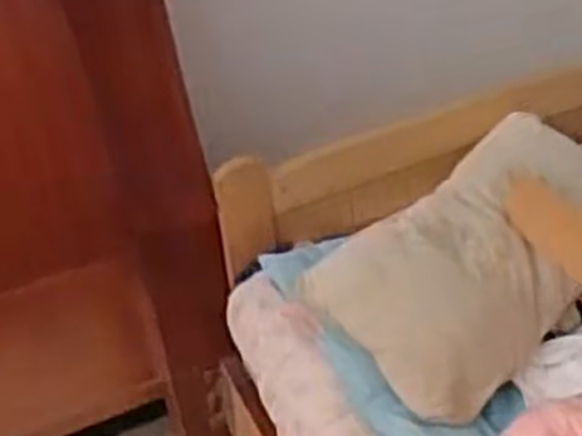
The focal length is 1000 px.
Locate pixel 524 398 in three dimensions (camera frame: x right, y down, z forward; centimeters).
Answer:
(27.7, 21.4, 116.2)

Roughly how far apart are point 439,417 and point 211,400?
45.3cm

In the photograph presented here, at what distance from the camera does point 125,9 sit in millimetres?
1165

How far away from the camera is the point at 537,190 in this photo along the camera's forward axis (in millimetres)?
1237

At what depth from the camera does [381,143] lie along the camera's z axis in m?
1.365

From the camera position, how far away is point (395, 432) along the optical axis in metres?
1.106

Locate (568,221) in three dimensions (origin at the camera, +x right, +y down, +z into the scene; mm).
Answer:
(333, 4, 1184)

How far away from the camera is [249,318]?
1.227 m

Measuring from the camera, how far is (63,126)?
3.953ft

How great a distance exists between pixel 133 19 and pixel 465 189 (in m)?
0.451

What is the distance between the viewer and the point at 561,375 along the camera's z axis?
1169mm

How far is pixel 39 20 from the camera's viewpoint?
1.146 m

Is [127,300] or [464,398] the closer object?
[464,398]

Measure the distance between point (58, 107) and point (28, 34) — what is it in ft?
0.289

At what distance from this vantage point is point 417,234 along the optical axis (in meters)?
1.207

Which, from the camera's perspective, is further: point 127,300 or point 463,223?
point 127,300

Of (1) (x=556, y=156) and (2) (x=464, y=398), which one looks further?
(1) (x=556, y=156)

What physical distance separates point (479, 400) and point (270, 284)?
0.940 ft

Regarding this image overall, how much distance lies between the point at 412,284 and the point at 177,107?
0.361m

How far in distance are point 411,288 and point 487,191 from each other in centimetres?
21.4

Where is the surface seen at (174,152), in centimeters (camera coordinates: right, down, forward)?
(-14.1, -7.9, 125.7)
